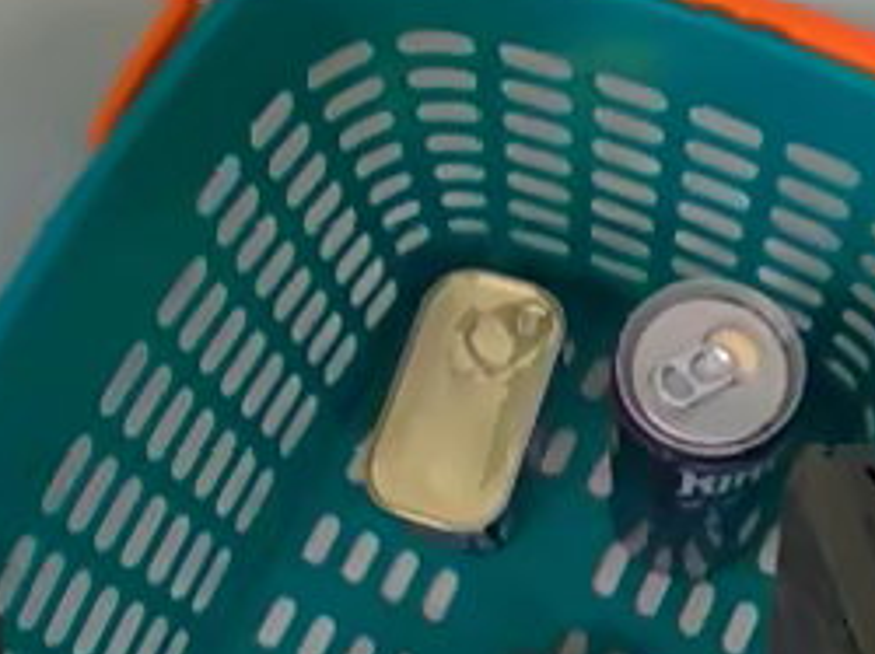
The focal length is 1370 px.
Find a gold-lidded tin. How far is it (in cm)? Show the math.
Position in the image: (484, 344)
Opposite edges: (426, 526), (503, 275)
Apparent size = sqrt((503 - 426)**2 + (526 - 275)**2) = 263 px
Real size ~ 10.2 cm
Depth = focal length * real size / apparent size = 1370 * 10.2 / 263 = 53.1 cm
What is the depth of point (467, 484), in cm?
49.7
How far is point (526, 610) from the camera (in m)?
0.530
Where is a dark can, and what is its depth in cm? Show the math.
Position in the image: (708, 368)
Opposite edges: (614, 406), (785, 444)
Apparent size = sqrt((785 - 614)**2 + (444 - 406)**2) = 175 px
Real size ~ 5.0 cm
Depth = focal length * real size / apparent size = 1370 * 5.0 / 175 = 39.1 cm
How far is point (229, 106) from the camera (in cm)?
42.3
